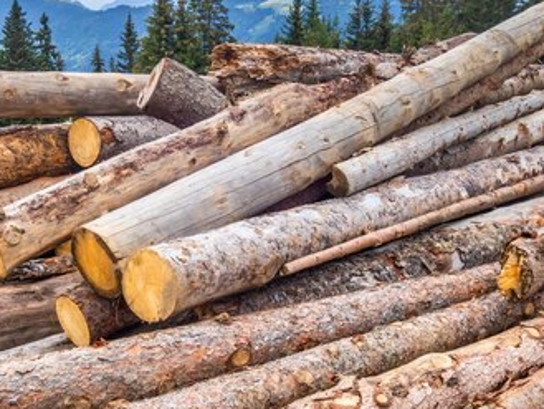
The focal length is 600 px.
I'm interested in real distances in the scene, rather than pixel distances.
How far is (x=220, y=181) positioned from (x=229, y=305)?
3.37 feet

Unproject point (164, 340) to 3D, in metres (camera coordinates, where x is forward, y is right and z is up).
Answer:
(3.63, -0.67, -0.85)

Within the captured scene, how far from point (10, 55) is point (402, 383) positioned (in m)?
43.7

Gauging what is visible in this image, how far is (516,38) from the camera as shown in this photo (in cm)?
767

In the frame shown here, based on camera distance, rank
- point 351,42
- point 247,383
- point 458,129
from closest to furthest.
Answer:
point 247,383
point 458,129
point 351,42

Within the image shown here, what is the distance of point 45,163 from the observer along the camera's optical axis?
5841 millimetres

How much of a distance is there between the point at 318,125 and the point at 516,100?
11.7ft

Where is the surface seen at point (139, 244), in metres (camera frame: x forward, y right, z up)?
(4.03, -0.92, -0.27)

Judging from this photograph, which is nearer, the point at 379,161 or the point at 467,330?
the point at 467,330

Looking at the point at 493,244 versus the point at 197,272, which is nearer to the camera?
the point at 197,272

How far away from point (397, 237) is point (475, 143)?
2.68 metres

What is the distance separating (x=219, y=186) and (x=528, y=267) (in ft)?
7.62

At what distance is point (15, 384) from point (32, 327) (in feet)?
4.68

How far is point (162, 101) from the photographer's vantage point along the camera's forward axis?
6379mm

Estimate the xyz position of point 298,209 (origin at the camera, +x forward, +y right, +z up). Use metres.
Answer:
(4.87, 0.20, -0.04)

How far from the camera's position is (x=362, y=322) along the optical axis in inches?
166

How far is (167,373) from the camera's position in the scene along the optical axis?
349 centimetres

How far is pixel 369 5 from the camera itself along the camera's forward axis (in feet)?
216

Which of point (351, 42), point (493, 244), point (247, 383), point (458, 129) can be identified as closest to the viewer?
point (247, 383)

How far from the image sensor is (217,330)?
149 inches

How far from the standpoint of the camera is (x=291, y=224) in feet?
15.0

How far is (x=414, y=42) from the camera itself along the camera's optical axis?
5487 centimetres

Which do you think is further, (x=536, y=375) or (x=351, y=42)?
(x=351, y=42)
